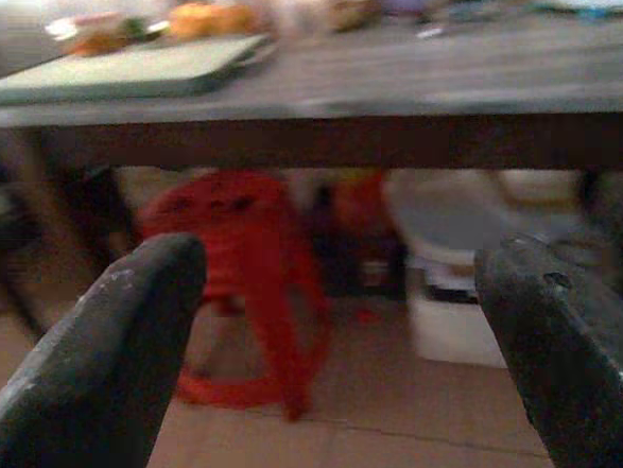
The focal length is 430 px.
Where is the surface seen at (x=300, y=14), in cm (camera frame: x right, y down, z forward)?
(-1.7, -35.2, 68.9)

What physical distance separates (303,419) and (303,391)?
6.3 centimetres

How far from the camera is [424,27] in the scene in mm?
627

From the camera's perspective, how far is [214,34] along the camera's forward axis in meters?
0.78

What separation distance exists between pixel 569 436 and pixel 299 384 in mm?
871

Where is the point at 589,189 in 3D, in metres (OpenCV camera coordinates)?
(0.625, -0.100, 0.961)

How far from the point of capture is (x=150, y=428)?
0.234ft

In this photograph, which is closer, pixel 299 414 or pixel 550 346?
pixel 550 346

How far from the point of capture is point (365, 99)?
42.8cm

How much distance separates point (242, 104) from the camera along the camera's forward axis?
0.47m

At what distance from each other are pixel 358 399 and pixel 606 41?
76.2 cm

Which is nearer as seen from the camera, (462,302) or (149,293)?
(149,293)

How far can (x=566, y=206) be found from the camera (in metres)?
0.90

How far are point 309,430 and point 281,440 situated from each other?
0.06m

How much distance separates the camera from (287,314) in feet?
2.67

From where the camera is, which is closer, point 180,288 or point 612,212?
point 180,288

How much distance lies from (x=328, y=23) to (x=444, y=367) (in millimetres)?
736

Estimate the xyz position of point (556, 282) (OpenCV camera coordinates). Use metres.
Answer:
(0.043, 0.009, 0.076)

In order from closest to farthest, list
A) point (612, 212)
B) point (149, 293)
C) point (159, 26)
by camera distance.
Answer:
point (149, 293) → point (159, 26) → point (612, 212)

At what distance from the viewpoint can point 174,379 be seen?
83mm

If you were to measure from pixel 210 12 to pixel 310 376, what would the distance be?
77.0 cm

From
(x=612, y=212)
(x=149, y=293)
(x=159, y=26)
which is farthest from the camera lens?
(x=612, y=212)

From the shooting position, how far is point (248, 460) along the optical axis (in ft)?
2.85
